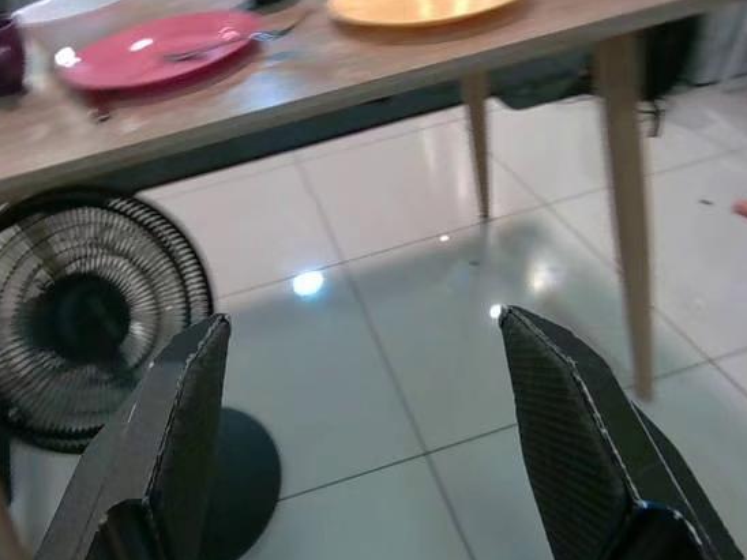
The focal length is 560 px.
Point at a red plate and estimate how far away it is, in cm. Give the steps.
Location: (127, 60)
Opposite edges: (64, 78), (257, 27)
Size in the image = √((257 − 64)² + (78 − 27)²) = 200 px
Real size ≈ 21.6 cm
Distance = focal length × real size ÷ size in the image = 560 × 21.6 ÷ 200 = 60.5 cm
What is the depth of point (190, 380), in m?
0.09
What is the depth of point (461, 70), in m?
0.50
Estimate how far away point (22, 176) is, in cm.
49.2
